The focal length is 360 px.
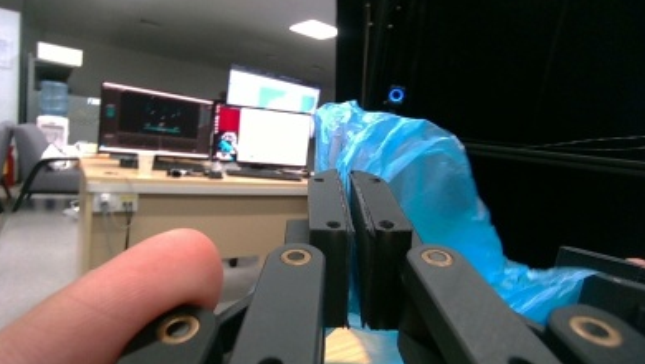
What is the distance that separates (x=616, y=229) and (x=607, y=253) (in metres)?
0.079

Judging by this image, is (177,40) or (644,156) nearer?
(644,156)

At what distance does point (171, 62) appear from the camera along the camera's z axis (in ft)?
20.587

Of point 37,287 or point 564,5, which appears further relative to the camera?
point 37,287

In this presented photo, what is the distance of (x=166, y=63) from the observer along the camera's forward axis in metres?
6.254

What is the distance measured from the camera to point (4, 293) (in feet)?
6.007

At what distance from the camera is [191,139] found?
7.015ft

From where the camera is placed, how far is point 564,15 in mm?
1126

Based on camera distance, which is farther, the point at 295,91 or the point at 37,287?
the point at 295,91

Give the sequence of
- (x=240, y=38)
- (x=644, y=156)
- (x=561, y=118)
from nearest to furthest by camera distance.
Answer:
(x=644, y=156), (x=561, y=118), (x=240, y=38)

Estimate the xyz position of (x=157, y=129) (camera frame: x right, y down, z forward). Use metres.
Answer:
(-0.928, -0.294, 1.990)

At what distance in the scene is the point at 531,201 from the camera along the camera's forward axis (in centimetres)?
121.4

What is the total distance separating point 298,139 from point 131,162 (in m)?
1.009

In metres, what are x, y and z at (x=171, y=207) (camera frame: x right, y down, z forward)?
(-0.712, 0.121, 1.665)

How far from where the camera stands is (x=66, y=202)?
3.710 meters

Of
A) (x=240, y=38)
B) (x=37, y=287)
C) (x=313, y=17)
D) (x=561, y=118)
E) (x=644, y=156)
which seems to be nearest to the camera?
(x=644, y=156)

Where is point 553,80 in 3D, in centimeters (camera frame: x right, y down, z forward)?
(73.4, -32.4, 115.5)

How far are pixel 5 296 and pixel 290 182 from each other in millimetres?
1594

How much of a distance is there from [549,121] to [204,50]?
6317mm

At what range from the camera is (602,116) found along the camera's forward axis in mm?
1053

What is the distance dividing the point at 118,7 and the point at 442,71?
556.7 centimetres

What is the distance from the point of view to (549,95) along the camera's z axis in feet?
3.820

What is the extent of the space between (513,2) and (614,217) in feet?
2.521
